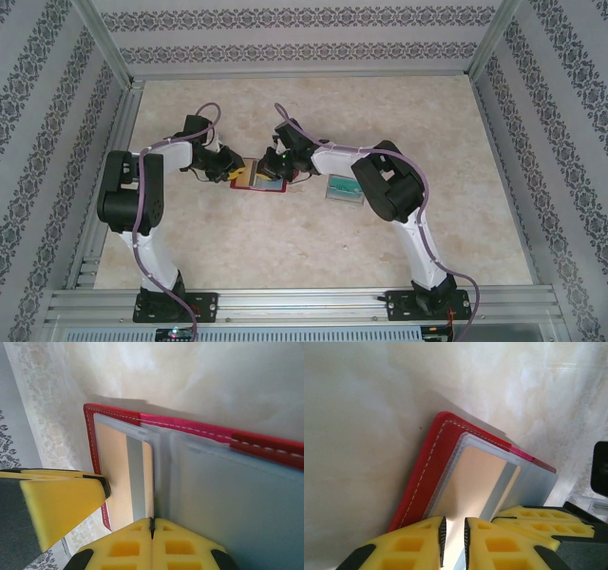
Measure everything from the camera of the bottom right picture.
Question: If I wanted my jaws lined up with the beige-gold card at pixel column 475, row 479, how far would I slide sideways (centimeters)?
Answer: Right: 1.1 centimeters

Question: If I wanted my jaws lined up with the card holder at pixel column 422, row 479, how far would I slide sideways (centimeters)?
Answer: Left: 1.4 centimeters

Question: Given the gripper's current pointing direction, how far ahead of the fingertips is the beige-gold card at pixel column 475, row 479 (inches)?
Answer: 0.6 inches

